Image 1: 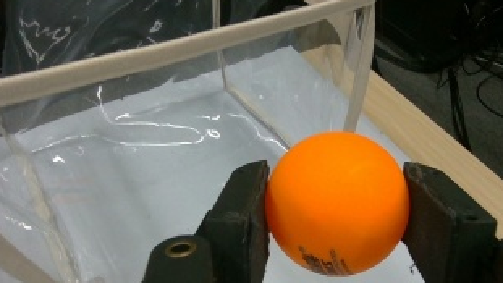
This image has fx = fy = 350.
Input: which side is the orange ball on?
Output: right
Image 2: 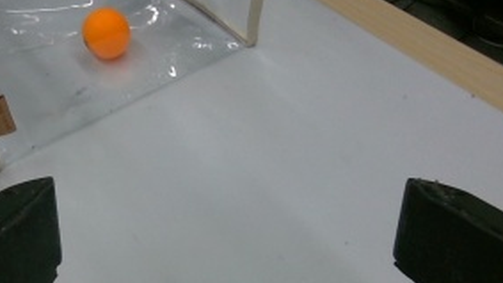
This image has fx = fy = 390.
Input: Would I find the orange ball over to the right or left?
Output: left
